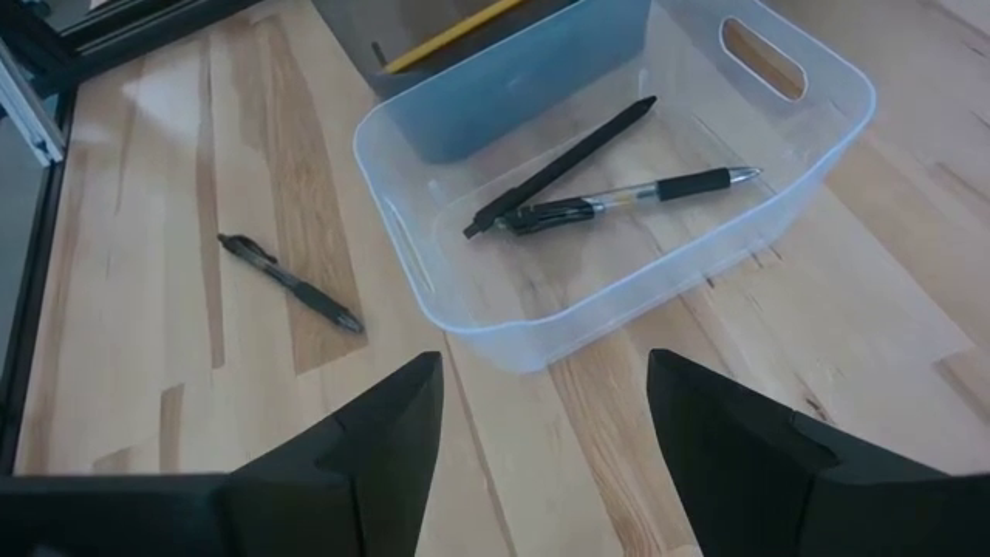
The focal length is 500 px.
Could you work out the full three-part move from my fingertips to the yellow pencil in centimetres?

The fingertips need to go 4.1 cm left, 10.2 cm up and 33.5 cm forward.

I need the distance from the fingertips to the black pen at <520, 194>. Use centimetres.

19.7 cm from the fingertips.

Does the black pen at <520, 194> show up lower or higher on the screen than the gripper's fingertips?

In the image, the black pen at <520, 194> appears higher than the gripper's fingertips.

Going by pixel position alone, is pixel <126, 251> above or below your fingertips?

In the shot, pixel <126, 251> is above the fingertips.

